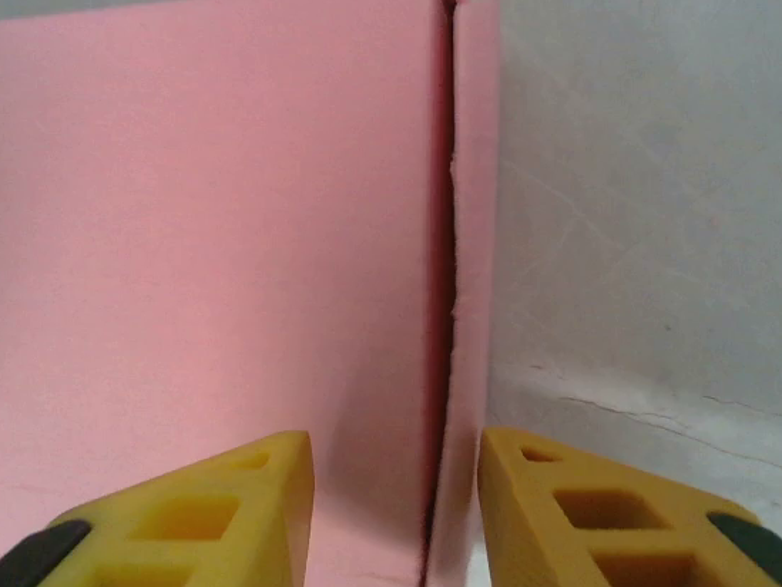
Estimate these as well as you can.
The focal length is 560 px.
Looking at this frame, how far are the fingertips from the paper box seen at (193, 234)?
a) 48.0 centimetres
b) 6.0 centimetres
c) 12.0 centimetres
d) 24.0 centimetres
Answer:
b
